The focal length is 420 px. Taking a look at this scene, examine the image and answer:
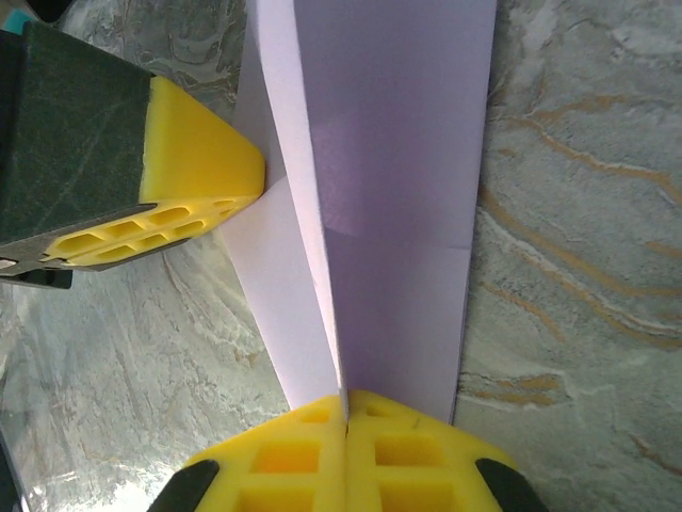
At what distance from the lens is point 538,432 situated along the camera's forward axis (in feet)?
0.247

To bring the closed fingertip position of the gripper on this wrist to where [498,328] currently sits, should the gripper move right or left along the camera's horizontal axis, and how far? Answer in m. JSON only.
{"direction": "right", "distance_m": 0.030}

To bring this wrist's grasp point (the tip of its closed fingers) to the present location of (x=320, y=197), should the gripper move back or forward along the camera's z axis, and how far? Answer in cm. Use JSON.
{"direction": "forward", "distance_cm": 2.0}

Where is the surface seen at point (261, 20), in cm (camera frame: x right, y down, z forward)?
(-2.8, -8.1, 14.1)

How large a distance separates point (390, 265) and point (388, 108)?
39mm

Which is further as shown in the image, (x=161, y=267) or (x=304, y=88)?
(x=161, y=267)

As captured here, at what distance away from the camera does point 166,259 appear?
173 mm

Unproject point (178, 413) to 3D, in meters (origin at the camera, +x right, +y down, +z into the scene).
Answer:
(-0.062, 0.059, 0.156)

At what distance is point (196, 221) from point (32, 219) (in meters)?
0.045

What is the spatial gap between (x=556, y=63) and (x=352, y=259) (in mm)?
60

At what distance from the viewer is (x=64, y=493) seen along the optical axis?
0.732ft

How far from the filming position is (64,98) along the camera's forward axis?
103 millimetres

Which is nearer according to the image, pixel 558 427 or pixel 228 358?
pixel 558 427

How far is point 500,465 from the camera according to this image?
0.201 ft

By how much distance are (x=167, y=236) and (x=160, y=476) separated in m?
0.096

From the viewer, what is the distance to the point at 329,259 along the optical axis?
109 millimetres

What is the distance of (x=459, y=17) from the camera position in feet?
0.303

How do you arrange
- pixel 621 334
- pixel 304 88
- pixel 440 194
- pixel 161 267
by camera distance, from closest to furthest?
pixel 621 334
pixel 440 194
pixel 304 88
pixel 161 267

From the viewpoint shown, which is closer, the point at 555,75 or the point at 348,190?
the point at 555,75

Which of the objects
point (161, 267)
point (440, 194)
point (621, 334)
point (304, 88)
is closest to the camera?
point (621, 334)

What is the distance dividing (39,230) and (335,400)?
7.9 cm

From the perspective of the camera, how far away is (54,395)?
24.9 centimetres

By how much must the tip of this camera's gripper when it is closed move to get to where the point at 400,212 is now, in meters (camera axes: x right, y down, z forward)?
(0.013, -0.046, 0.005)

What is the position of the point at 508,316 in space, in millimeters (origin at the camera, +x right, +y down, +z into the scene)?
(32, 12, 81)

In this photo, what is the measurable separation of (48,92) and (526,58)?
0.368 feet

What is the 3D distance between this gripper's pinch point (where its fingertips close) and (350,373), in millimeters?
10

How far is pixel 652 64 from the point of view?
70 millimetres
